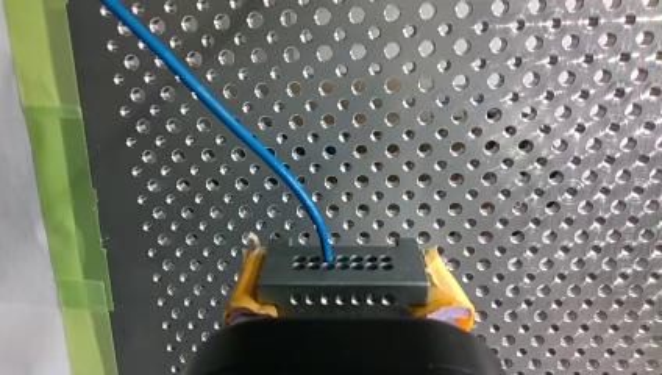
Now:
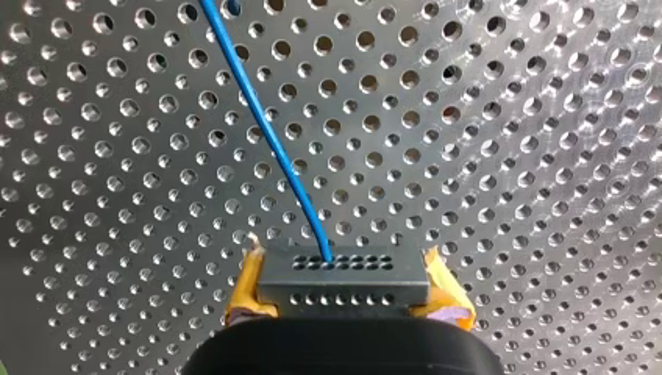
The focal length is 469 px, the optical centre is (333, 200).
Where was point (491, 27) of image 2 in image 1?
[548, 206]
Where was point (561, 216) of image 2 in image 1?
[598, 347]
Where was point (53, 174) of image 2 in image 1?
[209, 278]
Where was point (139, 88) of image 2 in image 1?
[286, 225]
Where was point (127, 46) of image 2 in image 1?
[284, 197]
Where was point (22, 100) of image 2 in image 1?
[201, 226]
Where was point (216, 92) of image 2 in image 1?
[341, 233]
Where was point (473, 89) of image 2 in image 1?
[533, 247]
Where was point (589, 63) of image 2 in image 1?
[622, 237]
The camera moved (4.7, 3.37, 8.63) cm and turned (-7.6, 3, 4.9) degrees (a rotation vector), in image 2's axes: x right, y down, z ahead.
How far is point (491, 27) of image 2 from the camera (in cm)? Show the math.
Same point in image 1: (548, 206)
Lens distortion: small
Without the rotation = (548, 206) rotated by (7.6, -3, -4.9) degrees = (518, 127)
Shift in y = 127 - 27 = 100 px
Pixels from centre = 127 - 200 = -73 px
Depth = (focal length * move down - pixels from centre * move ahead) / shift = (469 * 3.37 - (-73) * 8.63) / 100 = (1580.53 - (-629.99)) / 100 = 2210.52 / 100 = 22.1 cm
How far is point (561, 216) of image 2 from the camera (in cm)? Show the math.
Same point in image 1: (598, 347)
Lens distortion: small
Without the rotation = (598, 347) rotated by (7.6, -3, -4.9) degrees = (568, 257)
Shift in y = 257 - 216 = 41 px
Pixels from centre = 257 - 200 = 57 px
Depth = (focal length * move down - pixels from centre * move ahead) / shift = (469 * 3.37 - 57 * 8.63) / 41 = (1580.53 - 491.91) / 41 = 1088.62 / 41 = 26.6 cm
